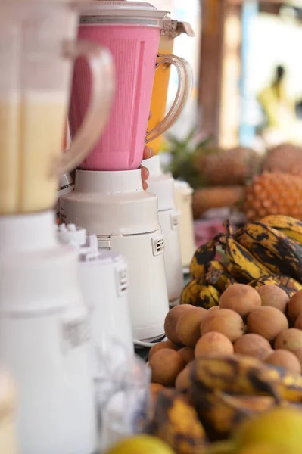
Please report the distance between the lens and the blender at [159, 176]. Answer: About 4.7 ft
Please report the distance between the lens and the ripe banana with black spots at [241, 259]. Answer: About 4.3 ft
Please report the distance between the lens and the clear plastic pitcher at [163, 82]. Answer: About 4.7 ft
Please report the distance between the lens and the banana at [225, 410]. Answer: About 3.0 ft
Please report the distance between the lens and the pineapple at [228, 166]. Answer: About 6.9 ft
